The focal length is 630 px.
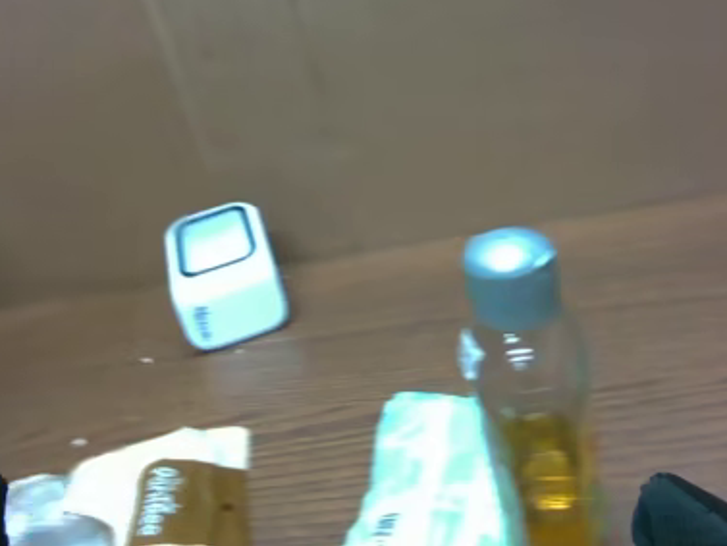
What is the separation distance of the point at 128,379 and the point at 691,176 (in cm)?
52.4

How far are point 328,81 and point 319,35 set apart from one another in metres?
0.042

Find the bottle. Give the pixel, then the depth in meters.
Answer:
(525, 431), 0.218 meters

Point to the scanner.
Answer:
(224,276)

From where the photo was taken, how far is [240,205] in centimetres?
59.5

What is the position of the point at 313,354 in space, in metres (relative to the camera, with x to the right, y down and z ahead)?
(-0.040, 0.064, 0.499)

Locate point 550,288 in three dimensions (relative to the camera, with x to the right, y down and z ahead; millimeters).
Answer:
(61, 5, 206)

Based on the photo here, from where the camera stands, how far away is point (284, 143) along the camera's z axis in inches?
24.40

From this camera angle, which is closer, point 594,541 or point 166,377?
point 594,541

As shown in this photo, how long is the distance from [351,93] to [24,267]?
0.480m

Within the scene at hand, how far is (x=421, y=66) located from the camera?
0.560 meters

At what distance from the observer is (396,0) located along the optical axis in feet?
1.768

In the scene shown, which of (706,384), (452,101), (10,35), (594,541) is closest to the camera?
(594,541)

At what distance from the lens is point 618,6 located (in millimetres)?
510

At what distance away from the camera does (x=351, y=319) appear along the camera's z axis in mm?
533

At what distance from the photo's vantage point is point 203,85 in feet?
1.995

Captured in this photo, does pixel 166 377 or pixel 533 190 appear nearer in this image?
pixel 166 377

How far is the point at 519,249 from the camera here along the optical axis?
206mm

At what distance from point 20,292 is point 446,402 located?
65.3 centimetres
